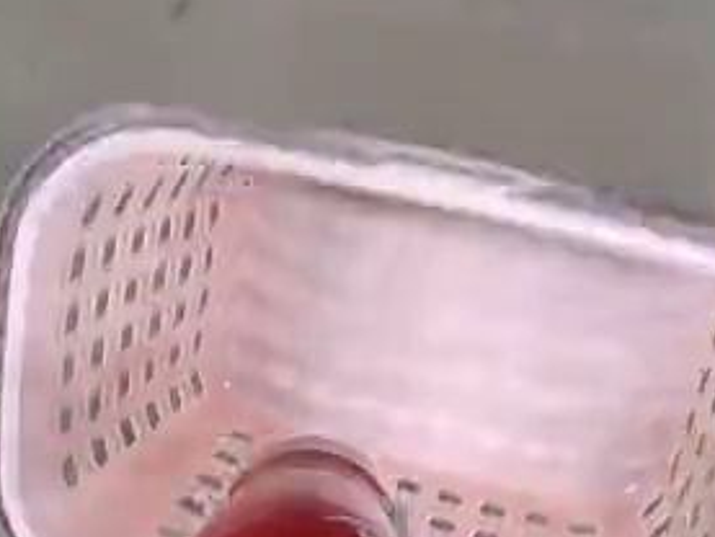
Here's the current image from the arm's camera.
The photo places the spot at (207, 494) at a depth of 46 cm.
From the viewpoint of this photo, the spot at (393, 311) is 50 cm away.
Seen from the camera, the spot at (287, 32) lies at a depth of 48 cm.
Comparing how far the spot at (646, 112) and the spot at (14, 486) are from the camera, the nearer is the spot at (14, 486).
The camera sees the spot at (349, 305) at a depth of 51 cm.
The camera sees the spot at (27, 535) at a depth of 37 cm.
